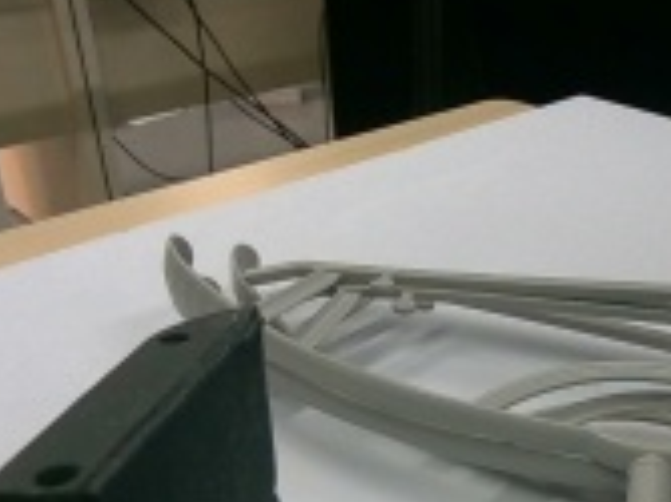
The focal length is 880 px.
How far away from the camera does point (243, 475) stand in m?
0.094

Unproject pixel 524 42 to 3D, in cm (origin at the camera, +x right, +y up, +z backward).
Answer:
(31.6, 34.9, -143.9)

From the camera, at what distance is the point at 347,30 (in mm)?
1598

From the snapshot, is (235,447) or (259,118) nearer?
(235,447)

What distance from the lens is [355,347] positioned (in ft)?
1.269

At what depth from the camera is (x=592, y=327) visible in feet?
1.185

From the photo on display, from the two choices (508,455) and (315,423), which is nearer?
(508,455)

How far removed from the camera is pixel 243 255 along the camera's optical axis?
1.380 ft

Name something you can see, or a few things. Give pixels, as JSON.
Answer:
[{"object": "hangers", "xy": [644, 415]}]

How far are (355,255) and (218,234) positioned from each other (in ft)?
0.268

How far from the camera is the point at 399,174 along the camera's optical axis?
571 millimetres

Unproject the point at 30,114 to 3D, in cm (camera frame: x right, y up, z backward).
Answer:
(-54.0, 24.7, -177.0)

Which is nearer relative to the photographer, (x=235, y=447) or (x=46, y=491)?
(x=46, y=491)

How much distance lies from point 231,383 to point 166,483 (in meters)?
0.015

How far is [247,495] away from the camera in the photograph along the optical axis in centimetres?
9.5

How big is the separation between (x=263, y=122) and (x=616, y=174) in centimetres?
150.9

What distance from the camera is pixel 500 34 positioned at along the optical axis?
58.26 inches

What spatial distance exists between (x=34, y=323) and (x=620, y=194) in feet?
1.080
